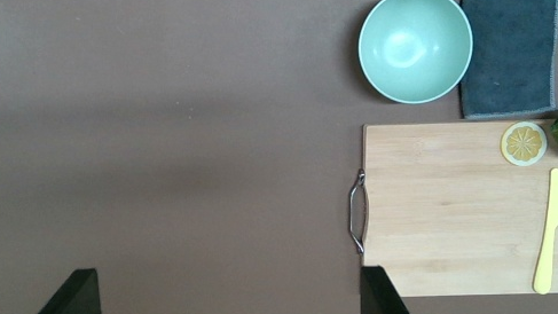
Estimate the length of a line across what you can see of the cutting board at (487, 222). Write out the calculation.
Real size ≈ 23.6 cm
Edges: (486, 121), (489, 293)
Size in the image = √((489 - 486)² + (293 - 121)²) = 172 px
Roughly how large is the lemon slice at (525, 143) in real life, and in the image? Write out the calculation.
Real size ≈ 6.0 cm
Edges: (501, 143), (547, 143)
Size in the image = 547 - 501 = 46 px
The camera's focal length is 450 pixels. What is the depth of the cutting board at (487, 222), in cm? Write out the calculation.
Depth = focal length · real size / size in the image = 450 · 23.6 / 172 = 61.7 cm
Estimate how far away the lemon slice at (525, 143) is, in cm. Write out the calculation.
Depth = focal length · real size / size in the image = 450 · 6.0 / 46 = 58.7 cm
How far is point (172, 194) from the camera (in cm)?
58.9
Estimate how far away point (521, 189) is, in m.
0.58
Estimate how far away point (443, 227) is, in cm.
58.4
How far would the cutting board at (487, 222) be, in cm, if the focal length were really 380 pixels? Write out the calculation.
Depth = focal length · real size / size in the image = 380 · 23.6 / 172 = 52.1 cm
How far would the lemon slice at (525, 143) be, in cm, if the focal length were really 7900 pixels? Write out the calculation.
Depth = focal length · real size / size in the image = 7900 · 6.0 / 46 = 1030.4 cm
